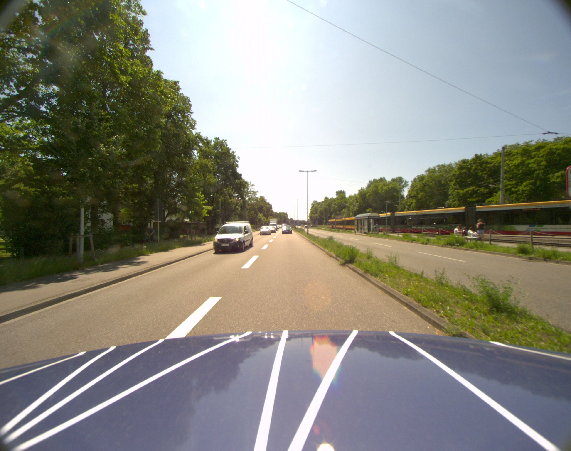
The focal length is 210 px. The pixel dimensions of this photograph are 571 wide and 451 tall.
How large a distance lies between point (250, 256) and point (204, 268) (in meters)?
3.08

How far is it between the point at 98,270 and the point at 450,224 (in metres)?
34.6

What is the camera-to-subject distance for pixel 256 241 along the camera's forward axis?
21327 millimetres

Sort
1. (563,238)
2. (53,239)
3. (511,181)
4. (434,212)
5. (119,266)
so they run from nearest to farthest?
(119,266)
(53,239)
(563,238)
(434,212)
(511,181)

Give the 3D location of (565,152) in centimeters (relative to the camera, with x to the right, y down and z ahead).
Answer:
(4018, -1050, 2976)

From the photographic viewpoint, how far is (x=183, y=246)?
1512 cm

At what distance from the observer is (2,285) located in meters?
5.52

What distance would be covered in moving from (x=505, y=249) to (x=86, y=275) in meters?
19.1

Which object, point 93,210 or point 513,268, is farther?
point 93,210

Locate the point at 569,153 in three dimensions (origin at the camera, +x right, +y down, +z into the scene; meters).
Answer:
(40.87, -10.33, 29.82)

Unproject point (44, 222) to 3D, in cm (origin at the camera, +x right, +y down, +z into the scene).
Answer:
(-1243, -15, 1066)

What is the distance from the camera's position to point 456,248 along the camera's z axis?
1302cm

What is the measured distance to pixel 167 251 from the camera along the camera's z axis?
12919 mm

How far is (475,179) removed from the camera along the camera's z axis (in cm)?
4230

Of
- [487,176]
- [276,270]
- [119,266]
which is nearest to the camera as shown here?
[276,270]

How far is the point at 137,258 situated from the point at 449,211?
103 ft

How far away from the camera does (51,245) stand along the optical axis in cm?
1071

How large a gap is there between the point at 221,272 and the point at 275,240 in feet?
47.4

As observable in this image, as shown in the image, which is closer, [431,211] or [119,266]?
[119,266]

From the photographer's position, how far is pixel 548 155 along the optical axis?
31.5 meters

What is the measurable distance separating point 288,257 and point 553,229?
24441 mm

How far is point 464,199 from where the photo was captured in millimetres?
44630
